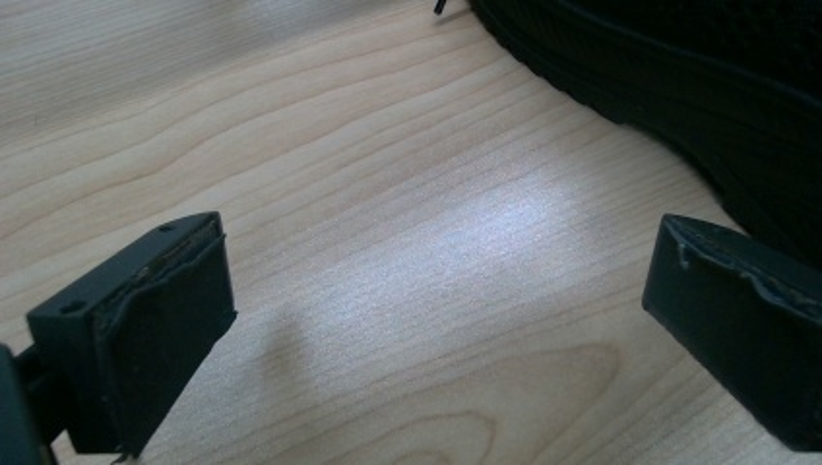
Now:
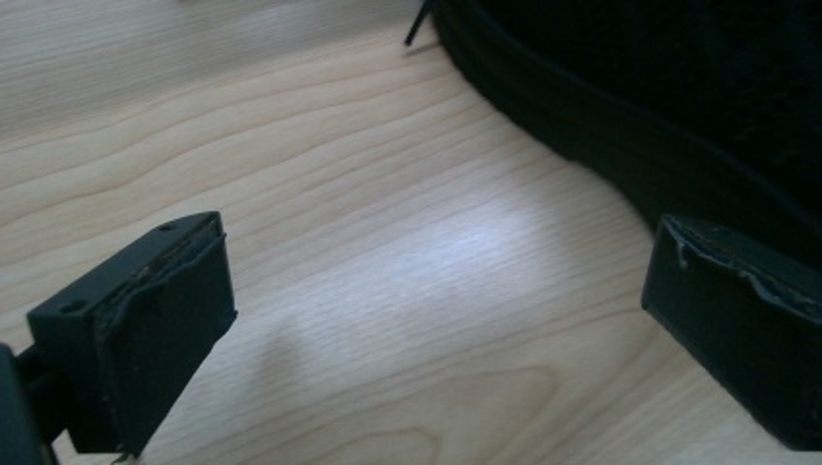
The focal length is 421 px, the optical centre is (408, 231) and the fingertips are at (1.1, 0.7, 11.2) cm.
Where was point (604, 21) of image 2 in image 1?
out of view
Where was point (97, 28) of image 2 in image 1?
[123, 16]
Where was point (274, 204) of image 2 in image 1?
[308, 183]
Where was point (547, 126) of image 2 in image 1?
[594, 88]
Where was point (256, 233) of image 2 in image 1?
[293, 213]
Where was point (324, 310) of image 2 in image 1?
[367, 289]
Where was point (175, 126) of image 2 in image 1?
[204, 110]
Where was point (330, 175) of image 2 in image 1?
[365, 151]
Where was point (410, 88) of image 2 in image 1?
[443, 57]
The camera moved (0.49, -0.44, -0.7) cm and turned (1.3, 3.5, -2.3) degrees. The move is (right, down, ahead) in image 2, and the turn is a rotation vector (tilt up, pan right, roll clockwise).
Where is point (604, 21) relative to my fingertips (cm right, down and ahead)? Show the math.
In image 1: out of view, so can't triangulate
Estimated depth ≈ 11.8 cm
Right of the camera = (x − centre x) × depth / focal length = (604 − 408) × 11.8 / 421 = 5.5 cm
Down from the camera = (y − centre y) × depth / focal length = (21 − 231) × 11.8 / 421 = -5.9 cm
Offset = (right, down, depth) − fingertips = (5.5, -5.9, 11.8) − (1.1, 0.7, 11.2) = (4.4, -6.6, 0.6) cm
Is that point where the fingertips would close? no
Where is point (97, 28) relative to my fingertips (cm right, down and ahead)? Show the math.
In image 1: (123, 16)
Lens distortion: small
Corrected for the turn = (123, 16) rotated by (-1.3, -3.5, 2.3) degrees = (97, 7)
Shift in y = 7 − 28 = -21 px
Pixels from centre = 7 − 231 = -224 px
Depth = (focal length × move down − pixels from centre × move ahead) / shift = (421 × (-0.44) − (-224) × (-0.7)) / (-21) = (-185.24 − 156.8) / (-21) = -342.04 / (-21) = 16.3 cm
Right of the camera ≈ -12.2 cm
Down from the camera ≈ -8.0 cm
Offset = (right, down, depth) − fingertips = (-12.2, -8.0, 16.3) − (1.1, 0.7, 11.2) = (-13.3, -8.7, 5.1) cm
Is that point where the fingertips would close? no
